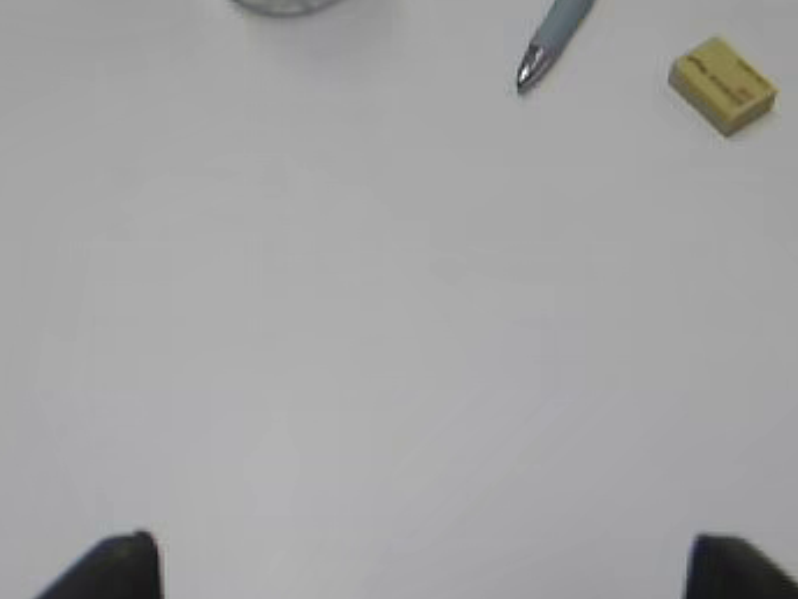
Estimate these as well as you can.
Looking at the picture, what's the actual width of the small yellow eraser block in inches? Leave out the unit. 1.3
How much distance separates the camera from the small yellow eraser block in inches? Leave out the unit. 15.9
